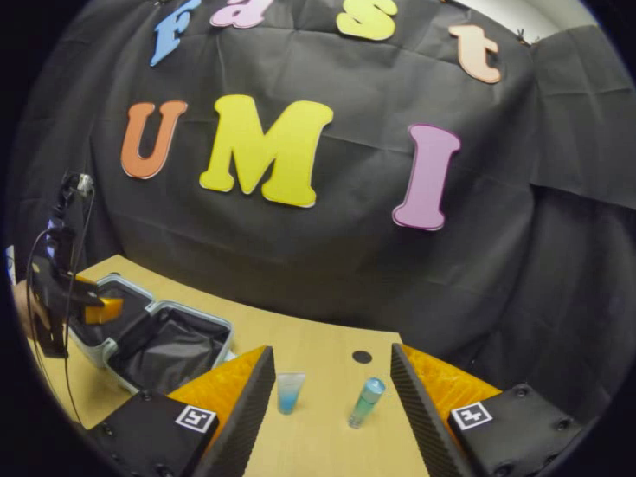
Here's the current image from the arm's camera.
The distance from the camera to the point at 293,422 is 0.447 metres.
Seen from the camera, the point at 497,183 lies further off than the point at 335,442 by about 0.349 metres.
Between the point at 468,298 and the point at 350,408, the one closer to the camera is the point at 350,408.
From the lens, the point at 530,158 is about 0.752 metres away.
